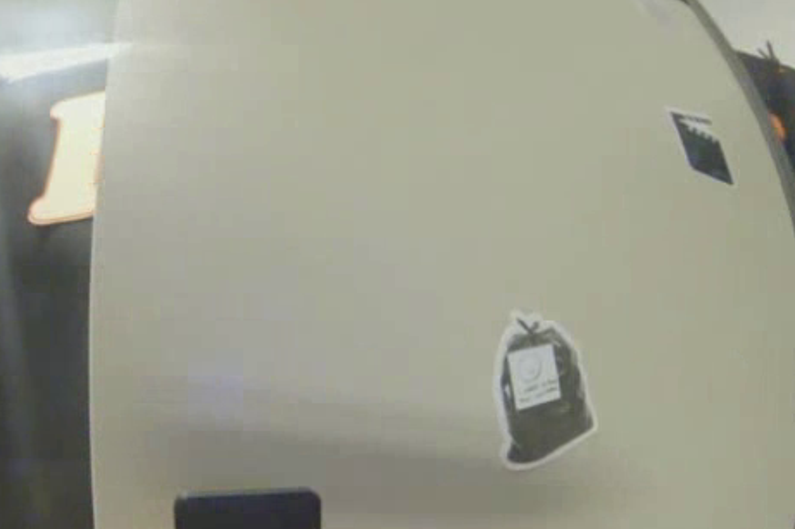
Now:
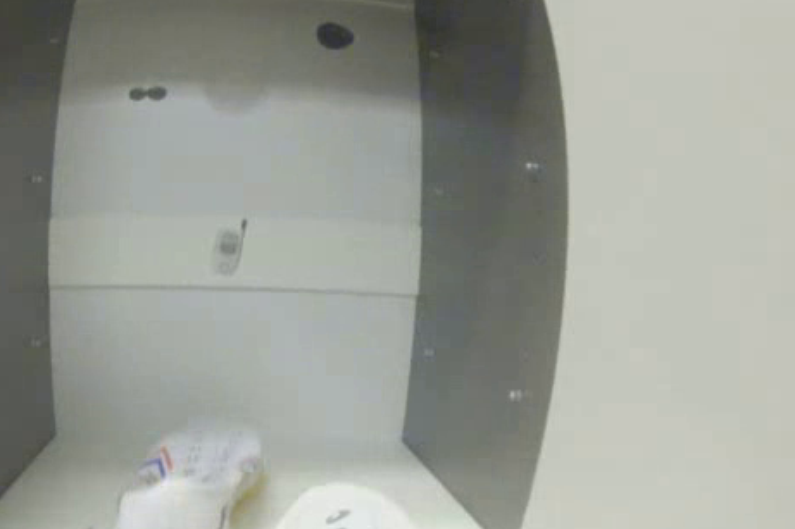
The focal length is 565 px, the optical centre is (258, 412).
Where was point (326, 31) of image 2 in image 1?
hidden
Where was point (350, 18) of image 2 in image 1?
hidden
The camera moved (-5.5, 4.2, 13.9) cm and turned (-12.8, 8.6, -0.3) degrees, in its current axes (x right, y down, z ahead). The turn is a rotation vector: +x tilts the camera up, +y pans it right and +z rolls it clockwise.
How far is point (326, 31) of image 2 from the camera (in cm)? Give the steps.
In image 1: hidden, so can't triangulate
Depth ≈ 43.0 cm
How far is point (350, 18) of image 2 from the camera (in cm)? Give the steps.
In image 1: hidden, so can't triangulate
Depth ≈ 42.6 cm
